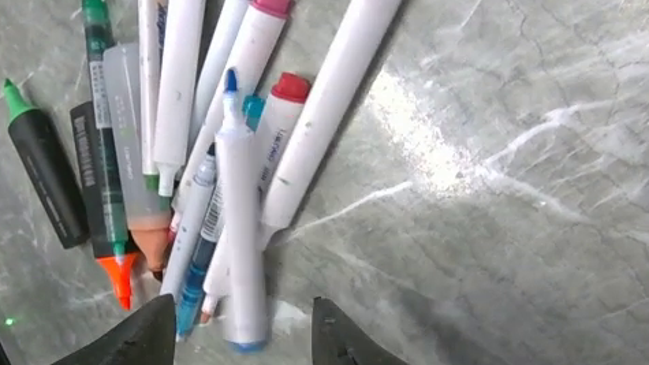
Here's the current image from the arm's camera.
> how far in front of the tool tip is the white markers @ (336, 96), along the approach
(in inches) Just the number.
2.5
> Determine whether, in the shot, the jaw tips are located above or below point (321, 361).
Above
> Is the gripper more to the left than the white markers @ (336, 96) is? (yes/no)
Yes
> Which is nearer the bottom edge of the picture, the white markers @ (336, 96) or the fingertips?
The fingertips
